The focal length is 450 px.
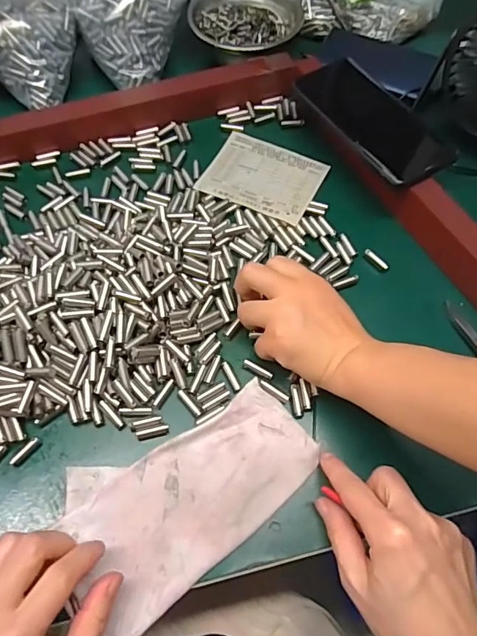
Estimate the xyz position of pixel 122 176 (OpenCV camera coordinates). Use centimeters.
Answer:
(-12.2, -14.4, 44.8)

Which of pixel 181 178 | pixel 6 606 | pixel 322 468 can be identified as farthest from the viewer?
pixel 181 178

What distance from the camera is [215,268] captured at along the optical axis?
1.296 ft

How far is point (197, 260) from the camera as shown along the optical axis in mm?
397

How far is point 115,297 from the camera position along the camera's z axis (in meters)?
0.349

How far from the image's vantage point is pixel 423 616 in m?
0.246

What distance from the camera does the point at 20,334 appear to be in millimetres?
324

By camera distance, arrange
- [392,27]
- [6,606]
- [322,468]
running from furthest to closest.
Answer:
1. [392,27]
2. [322,468]
3. [6,606]

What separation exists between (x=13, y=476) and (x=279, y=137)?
41.3 centimetres

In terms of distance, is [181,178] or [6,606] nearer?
[6,606]

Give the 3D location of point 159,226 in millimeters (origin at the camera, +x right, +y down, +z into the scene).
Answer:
(-76, -84, 404)

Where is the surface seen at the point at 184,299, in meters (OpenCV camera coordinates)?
(-0.049, -0.015, 0.373)

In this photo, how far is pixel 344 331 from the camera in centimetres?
33.1

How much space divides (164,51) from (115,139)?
0.120 m

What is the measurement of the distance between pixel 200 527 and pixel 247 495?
3.9 centimetres

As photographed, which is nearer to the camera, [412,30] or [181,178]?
[181,178]

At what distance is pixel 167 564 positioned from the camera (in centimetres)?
28.7

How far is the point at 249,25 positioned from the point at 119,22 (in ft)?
0.473

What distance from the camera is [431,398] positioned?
0.262 metres

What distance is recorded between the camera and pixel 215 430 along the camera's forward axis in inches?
13.11

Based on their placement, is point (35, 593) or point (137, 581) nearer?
point (35, 593)

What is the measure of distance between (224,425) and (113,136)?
0.334m

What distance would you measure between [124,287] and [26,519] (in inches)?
7.33
